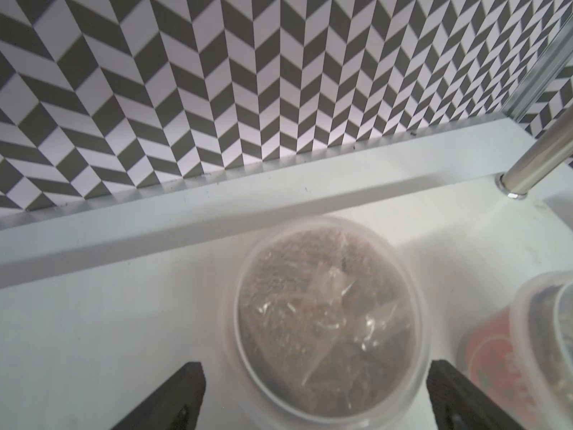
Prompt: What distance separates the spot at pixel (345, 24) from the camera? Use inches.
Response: 9.6

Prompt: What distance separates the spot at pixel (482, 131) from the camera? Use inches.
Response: 15.5

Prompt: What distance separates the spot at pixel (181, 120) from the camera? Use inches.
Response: 9.7

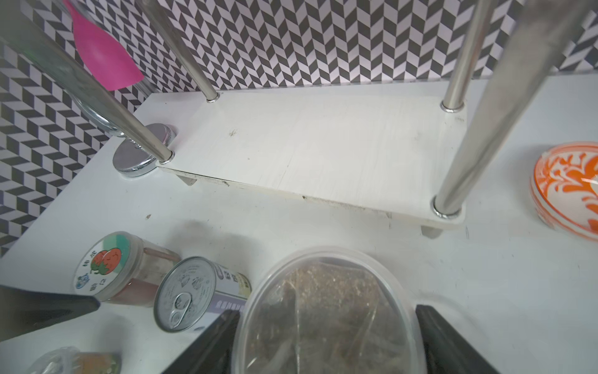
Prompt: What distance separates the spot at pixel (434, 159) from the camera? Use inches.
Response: 10.3

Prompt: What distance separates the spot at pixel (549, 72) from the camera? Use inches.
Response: 3.9

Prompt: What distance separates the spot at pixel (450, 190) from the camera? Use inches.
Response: 7.6

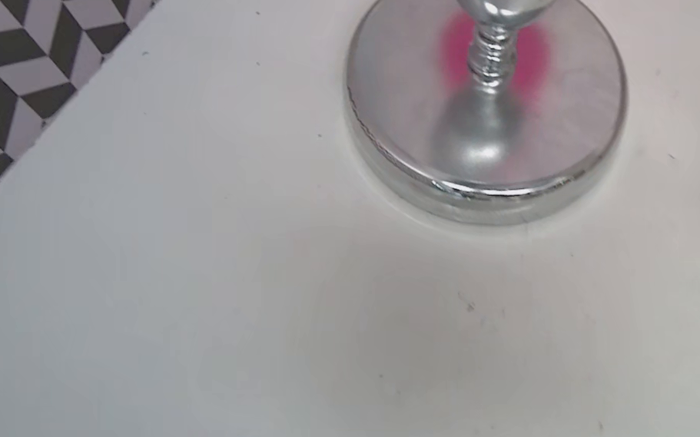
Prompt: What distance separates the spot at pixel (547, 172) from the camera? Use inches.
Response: 9.0

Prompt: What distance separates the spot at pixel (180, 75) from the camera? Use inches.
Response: 12.4

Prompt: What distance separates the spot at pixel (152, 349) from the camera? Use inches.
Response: 9.7

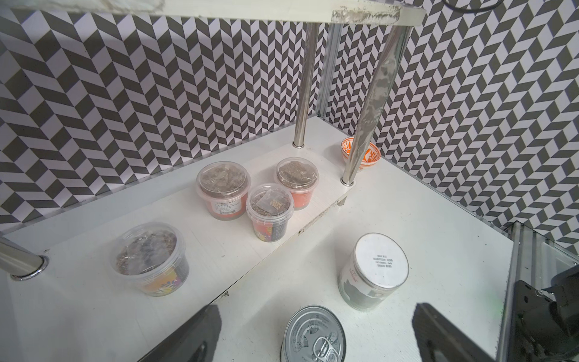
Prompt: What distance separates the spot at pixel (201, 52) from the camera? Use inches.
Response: 16.4

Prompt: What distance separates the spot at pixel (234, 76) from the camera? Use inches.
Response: 19.3

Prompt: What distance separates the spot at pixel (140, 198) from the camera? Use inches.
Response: 16.3

